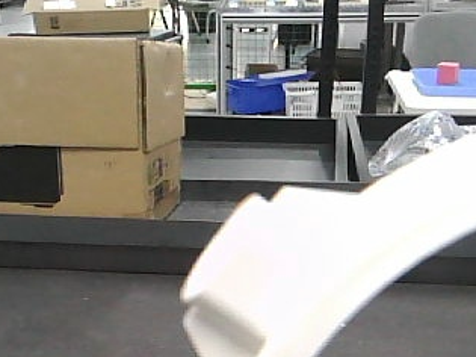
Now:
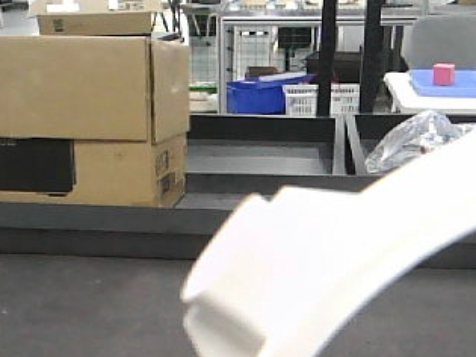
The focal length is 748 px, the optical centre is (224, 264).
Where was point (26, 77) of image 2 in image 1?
[9, 81]
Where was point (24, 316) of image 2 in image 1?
[7, 338]
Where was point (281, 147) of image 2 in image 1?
[281, 150]
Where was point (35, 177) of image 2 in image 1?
[20, 187]
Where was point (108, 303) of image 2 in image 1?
[96, 322]
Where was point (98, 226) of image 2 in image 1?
[87, 238]
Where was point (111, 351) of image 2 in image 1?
out of view
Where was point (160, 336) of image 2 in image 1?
out of view
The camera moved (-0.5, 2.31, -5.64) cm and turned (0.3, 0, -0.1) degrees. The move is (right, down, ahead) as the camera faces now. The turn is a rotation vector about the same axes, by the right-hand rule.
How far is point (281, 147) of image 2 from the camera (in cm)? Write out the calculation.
Match in image 1: (281, 150)
Lens distortion: small
Without the rotation = (281, 150) rotated by (-0.3, 0, 0.1) degrees = (281, 154)
Disparity in y = 154 − 147 = 7 px, too small to triangulate
Estimated depth ≈ 177.4 cm
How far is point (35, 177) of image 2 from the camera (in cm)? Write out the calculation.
Match in image 1: (20, 187)
Lens distortion: small
Without the rotation = (20, 187) rotated by (-0.3, 0, 0.1) degrees = (20, 191)
Disparity in x = 20 − 35 = -15 px
Pixels from centre = 20 − 224 = -204 px
Depth = (focal length × move right − pixels from centre × move ahead) ÷ disparity = (748 × (-0.5) − (-204) × (-5.64)) ÷ (-15) = (-374 − 1150.56) ÷ (-15) = -1524.56 ÷ (-15) = 101.6 cm
